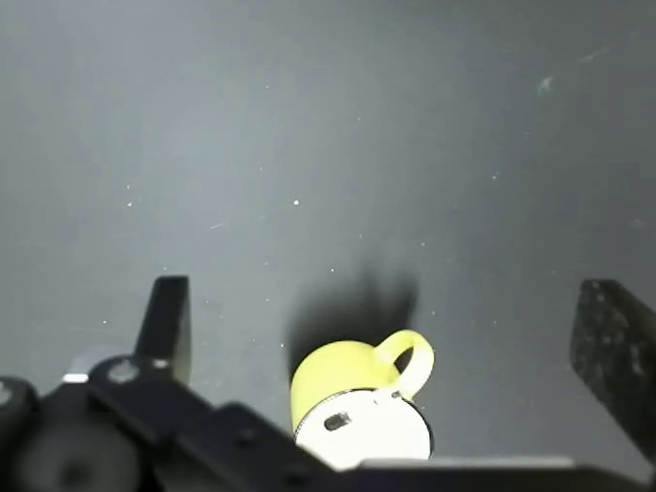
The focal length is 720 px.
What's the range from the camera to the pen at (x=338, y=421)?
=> Approx. 50.5 cm
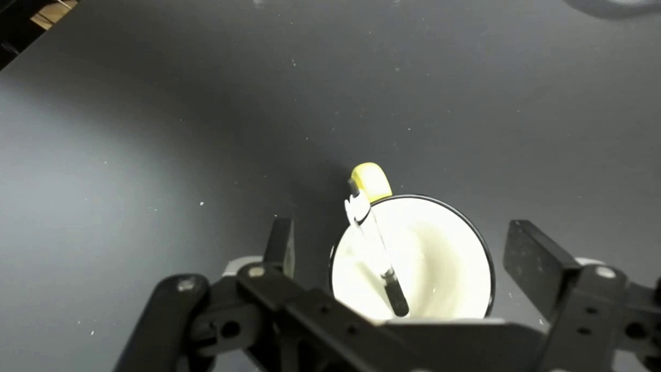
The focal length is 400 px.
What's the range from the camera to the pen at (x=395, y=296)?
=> Approx. 25.0 cm
